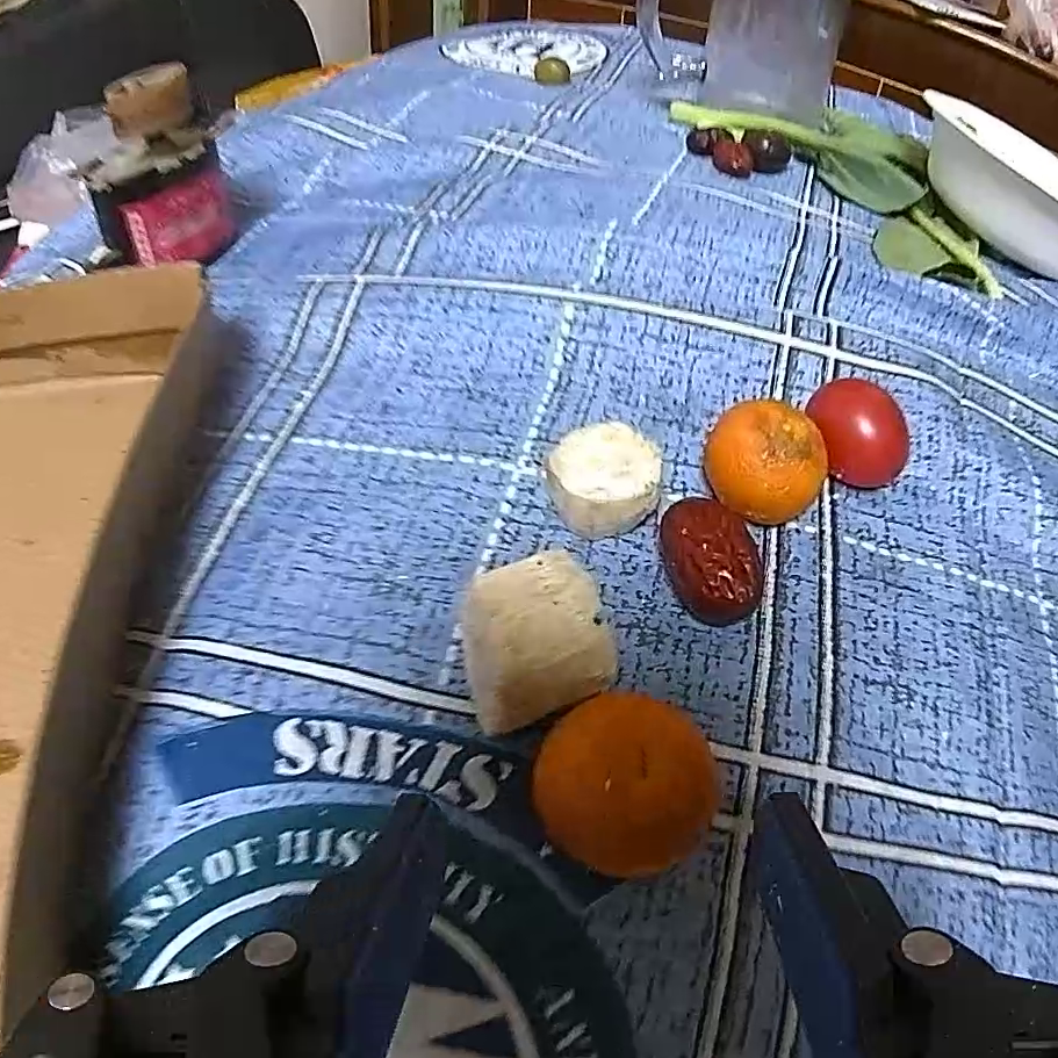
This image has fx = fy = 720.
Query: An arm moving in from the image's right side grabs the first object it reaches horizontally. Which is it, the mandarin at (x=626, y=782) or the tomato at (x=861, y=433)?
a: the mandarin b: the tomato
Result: b
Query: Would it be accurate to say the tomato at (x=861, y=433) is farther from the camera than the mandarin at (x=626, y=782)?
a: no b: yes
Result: b
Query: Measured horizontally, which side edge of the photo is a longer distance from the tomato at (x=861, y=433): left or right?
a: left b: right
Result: a
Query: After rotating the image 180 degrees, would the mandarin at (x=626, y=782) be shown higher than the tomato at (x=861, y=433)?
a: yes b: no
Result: a
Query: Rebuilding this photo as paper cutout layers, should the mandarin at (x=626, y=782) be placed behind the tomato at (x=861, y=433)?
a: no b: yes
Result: a
